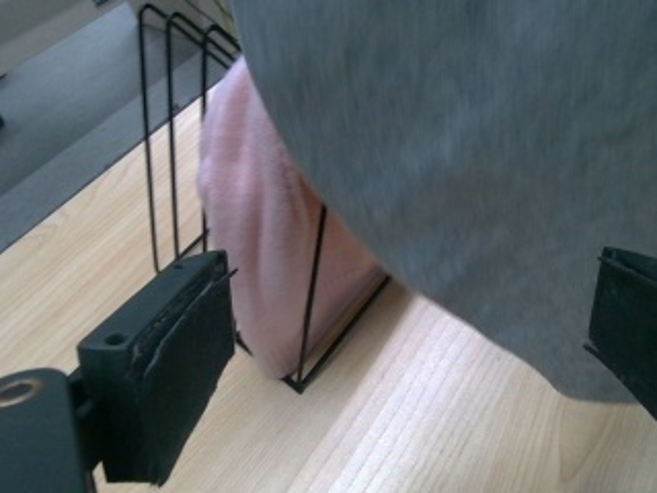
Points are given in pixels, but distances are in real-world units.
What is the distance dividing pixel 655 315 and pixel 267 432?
25.7 centimetres

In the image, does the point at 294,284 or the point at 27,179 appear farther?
the point at 27,179

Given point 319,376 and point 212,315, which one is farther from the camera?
point 319,376

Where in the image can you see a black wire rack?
(159, 155)

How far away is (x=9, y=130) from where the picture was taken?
1590mm

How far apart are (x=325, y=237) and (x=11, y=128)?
1771 millimetres

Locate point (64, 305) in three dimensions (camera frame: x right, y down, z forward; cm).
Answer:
(-21.1, 4.7, 37.4)

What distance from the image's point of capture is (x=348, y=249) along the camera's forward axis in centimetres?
26.7

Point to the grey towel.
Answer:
[545, 155]

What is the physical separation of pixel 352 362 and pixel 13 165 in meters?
1.58

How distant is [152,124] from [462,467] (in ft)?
4.86

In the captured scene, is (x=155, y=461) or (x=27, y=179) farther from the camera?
(x=27, y=179)

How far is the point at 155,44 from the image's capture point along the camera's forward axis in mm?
1777

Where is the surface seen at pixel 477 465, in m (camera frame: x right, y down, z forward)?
(0.087, 0.128, 0.254)

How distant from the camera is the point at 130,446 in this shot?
6.7cm

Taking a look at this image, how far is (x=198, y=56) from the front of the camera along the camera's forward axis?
5.546ft

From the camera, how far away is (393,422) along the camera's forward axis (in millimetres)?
276

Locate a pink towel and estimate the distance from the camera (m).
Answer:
[257, 237], 0.207 m

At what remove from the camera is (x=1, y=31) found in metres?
1.14

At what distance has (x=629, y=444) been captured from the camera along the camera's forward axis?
244 mm
